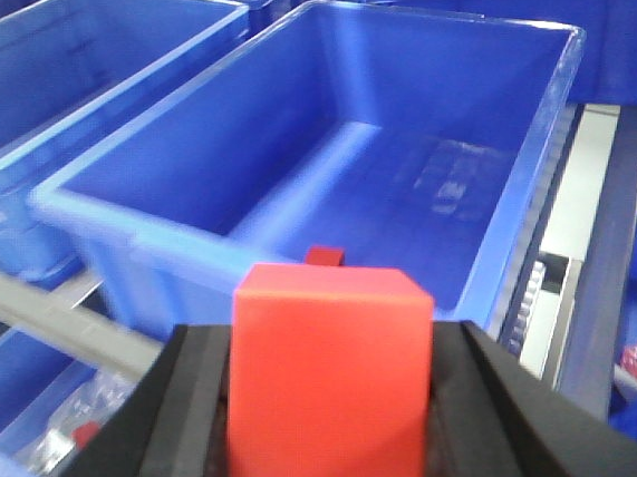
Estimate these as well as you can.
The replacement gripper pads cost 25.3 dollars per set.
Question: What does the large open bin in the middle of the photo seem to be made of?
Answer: It seems to be made of smooth, shiny plastic.

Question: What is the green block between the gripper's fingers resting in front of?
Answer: The block is red, not green; it's in front of a bin.

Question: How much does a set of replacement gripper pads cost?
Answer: 25.3 dollars

Question: camera to the red cube seen at (331, 379) distance pls
Measure in cm.
Answer: 9.5 cm from the camera.

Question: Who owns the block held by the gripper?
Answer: Can't tell from the photo.

